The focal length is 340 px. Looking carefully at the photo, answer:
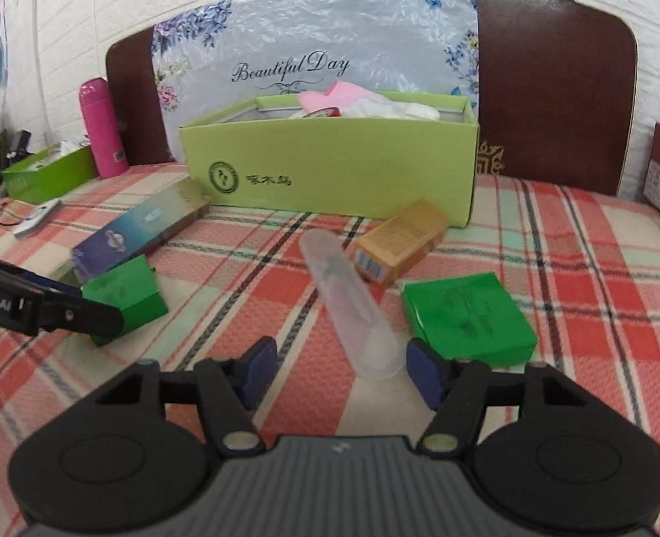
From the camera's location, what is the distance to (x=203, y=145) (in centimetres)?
30.2

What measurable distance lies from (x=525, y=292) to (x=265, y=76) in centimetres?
40.8

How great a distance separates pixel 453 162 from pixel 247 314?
184 mm

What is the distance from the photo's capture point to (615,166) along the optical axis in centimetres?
30.3

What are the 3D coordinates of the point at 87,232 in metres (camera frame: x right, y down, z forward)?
(-0.293, -0.042, 0.333)

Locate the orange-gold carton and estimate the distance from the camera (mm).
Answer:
(398, 243), 223 mm

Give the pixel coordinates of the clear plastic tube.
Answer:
(349, 302)

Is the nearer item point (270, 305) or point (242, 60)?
point (270, 305)

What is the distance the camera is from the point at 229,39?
383 millimetres

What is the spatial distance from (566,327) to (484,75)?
29.8cm

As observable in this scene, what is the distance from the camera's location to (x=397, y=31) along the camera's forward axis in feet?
1.053

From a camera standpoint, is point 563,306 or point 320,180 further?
point 320,180

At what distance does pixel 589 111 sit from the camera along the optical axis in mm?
286

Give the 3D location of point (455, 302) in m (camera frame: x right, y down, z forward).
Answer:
(0.069, 0.019, 0.179)

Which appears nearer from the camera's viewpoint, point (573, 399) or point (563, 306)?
point (573, 399)

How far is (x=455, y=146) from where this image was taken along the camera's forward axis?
23.0cm

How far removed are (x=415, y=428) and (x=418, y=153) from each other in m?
0.193

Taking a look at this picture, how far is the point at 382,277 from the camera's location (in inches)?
8.48

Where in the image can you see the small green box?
(468, 316)

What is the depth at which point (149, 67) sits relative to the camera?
17.51 inches
